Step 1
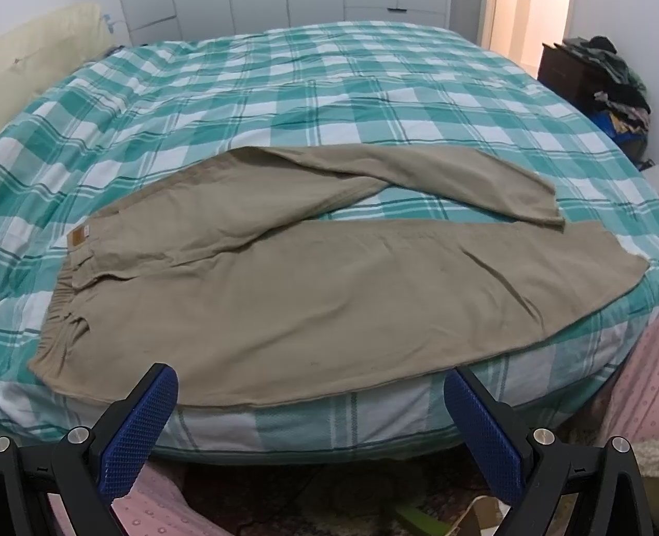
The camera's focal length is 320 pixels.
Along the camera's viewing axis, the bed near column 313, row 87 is 759 millimeters out.
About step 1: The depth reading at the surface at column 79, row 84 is 606 millimeters.
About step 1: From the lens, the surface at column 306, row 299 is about 364 millimeters away.
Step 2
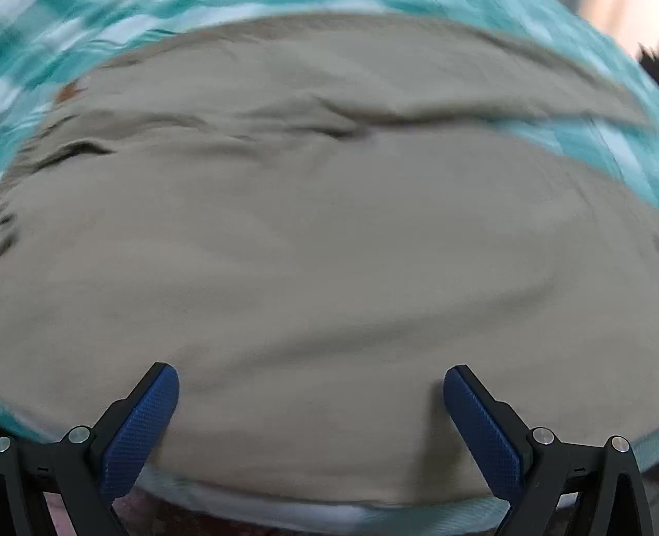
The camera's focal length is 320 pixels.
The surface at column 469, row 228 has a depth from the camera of 172 millimeters.
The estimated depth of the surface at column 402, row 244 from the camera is 163 millimeters.
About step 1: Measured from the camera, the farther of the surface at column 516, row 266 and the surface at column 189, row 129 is the surface at column 189, row 129.
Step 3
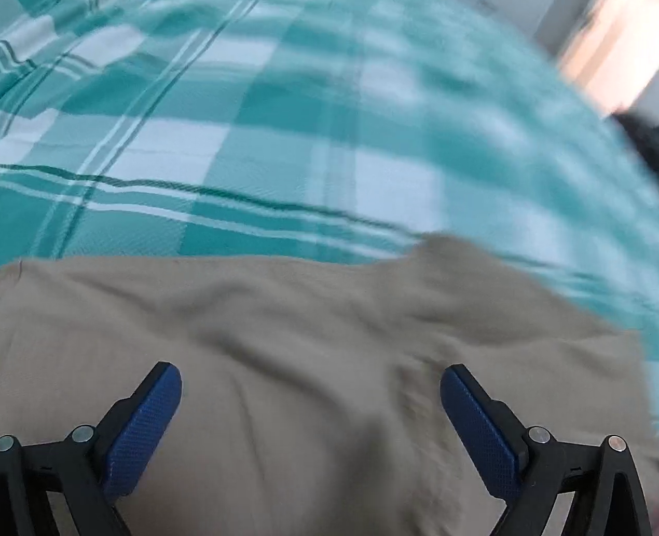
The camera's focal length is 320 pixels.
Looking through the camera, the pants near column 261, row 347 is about 142 millimeters away.
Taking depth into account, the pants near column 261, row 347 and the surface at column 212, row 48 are 338 millimeters apart.
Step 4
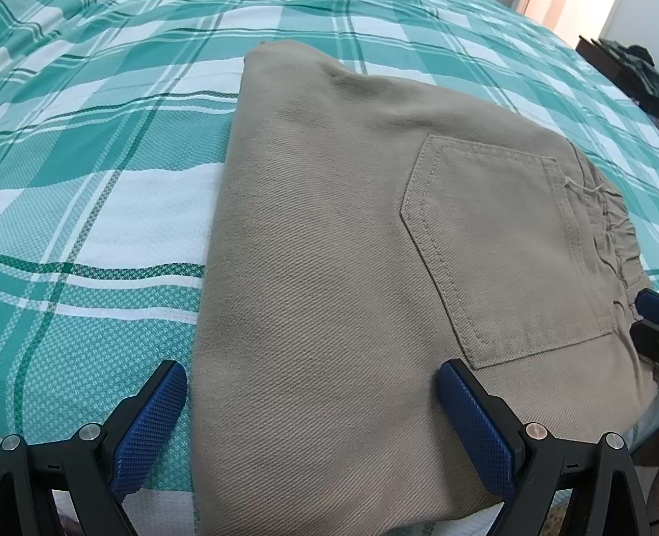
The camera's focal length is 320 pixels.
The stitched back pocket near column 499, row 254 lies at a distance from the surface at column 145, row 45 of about 435 millimeters.
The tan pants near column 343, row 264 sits 112 millimeters from the camera.
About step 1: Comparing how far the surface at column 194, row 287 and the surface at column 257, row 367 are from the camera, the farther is the surface at column 194, row 287.
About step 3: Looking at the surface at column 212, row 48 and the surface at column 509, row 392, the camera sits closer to the surface at column 509, row 392.
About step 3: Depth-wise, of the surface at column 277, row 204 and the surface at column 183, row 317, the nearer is the surface at column 183, row 317.
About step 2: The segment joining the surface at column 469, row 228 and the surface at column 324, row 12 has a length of 350 millimeters.
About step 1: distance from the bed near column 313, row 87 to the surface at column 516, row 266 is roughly 677 millimeters
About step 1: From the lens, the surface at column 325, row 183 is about 503 millimeters away.
